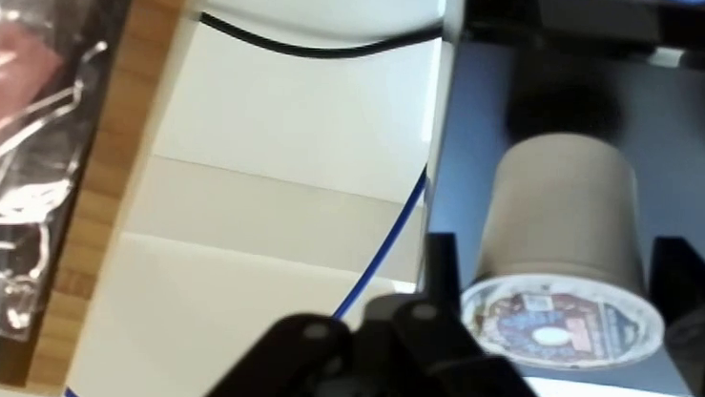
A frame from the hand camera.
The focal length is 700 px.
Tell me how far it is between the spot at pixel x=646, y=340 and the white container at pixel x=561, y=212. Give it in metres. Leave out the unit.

0.036

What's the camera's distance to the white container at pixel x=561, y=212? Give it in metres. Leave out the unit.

0.152

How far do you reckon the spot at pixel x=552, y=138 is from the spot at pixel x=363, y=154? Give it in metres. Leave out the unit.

0.581

